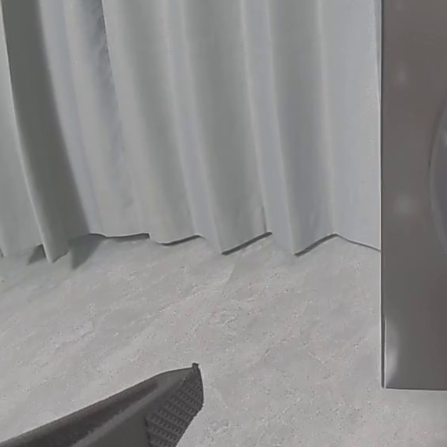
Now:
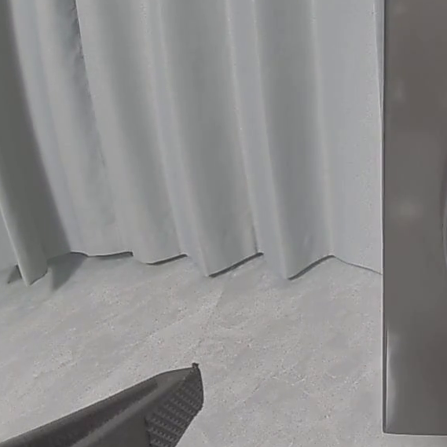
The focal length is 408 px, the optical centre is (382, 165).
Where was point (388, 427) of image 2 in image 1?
[386, 384]
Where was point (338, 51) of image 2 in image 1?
[342, 46]
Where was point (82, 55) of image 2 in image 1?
[106, 49]
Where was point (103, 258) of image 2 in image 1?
[120, 239]
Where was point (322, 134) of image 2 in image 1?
[327, 122]
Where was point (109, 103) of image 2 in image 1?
[131, 93]
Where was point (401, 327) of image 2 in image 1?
[397, 279]
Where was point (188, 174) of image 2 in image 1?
[204, 158]
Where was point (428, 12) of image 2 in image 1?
[416, 9]
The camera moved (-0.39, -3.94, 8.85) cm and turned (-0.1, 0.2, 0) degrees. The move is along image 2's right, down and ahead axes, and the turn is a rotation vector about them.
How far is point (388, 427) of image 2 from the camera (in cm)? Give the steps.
In image 1: (386, 384)
Lens distortion: too large to triangulate
Depth by eye ≈ 59.3 cm
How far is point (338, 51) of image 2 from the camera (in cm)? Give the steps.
In image 1: (342, 46)
Lens distortion: small
Without the rotation = (342, 46) rotated by (0.1, -0.2, 0) degrees = (341, 45)
Disparity in y = 45 - 51 = -6 px, too small to triangulate
Depth by eye ≈ 83.1 cm
